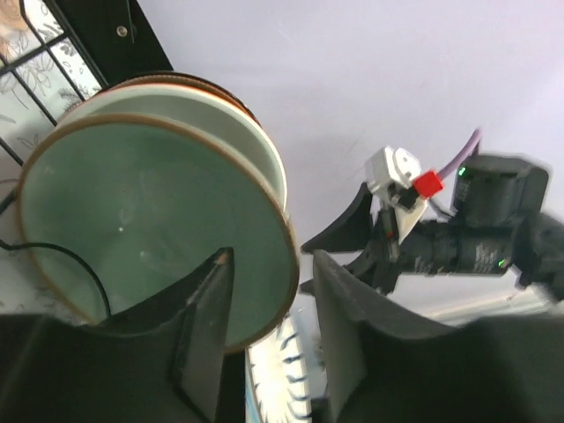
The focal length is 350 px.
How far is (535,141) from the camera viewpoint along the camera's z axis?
1.762 feet

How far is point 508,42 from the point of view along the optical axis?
449 mm

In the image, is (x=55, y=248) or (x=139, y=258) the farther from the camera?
(x=139, y=258)

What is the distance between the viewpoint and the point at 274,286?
15.7 cm

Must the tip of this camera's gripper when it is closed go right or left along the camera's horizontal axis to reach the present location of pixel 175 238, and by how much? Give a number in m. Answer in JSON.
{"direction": "left", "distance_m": 0.048}

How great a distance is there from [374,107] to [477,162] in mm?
219

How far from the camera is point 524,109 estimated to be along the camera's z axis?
0.505m

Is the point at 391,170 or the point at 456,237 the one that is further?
the point at 456,237

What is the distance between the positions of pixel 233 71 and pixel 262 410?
39.7 centimetres

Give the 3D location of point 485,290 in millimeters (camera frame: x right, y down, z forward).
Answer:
(472, 170, 768)

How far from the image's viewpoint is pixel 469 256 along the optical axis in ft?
1.094

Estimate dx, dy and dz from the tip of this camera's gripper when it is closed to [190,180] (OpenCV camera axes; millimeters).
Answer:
(-35, -33, 0)

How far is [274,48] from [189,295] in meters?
0.424

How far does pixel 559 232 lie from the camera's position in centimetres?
32.2

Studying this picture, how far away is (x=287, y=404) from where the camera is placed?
1.282 feet

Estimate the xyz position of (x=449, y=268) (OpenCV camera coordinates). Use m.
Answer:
(0.173, 0.053, 0.341)

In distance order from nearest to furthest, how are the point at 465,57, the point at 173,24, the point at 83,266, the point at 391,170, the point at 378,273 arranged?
the point at 83,266 < the point at 391,170 < the point at 378,273 < the point at 173,24 < the point at 465,57

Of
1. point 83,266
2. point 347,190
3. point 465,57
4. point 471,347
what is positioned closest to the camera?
point 471,347

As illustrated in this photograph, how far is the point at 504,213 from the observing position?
12.39 inches

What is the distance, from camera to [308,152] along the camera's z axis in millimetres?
537

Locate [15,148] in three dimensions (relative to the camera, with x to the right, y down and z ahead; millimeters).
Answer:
(-133, -34, 174)

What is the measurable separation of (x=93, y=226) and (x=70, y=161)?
0.117 ft

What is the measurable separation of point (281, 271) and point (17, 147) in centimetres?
14.9

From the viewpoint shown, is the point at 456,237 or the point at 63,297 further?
the point at 456,237

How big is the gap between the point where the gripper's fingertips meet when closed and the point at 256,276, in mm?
17

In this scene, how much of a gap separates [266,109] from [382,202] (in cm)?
23.4

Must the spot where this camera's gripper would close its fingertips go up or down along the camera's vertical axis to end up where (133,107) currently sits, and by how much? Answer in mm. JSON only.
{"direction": "up", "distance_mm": 65}
